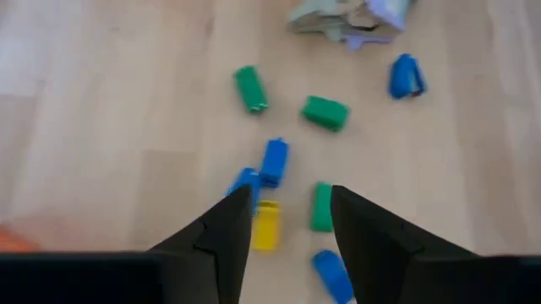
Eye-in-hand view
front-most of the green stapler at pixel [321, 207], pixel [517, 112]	The green stapler at pixel [321, 207]
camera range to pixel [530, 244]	232 mm
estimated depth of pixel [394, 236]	65 mm
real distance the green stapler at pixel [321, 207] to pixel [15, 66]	287 mm
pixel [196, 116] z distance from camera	239 mm
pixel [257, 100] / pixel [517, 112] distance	253 mm
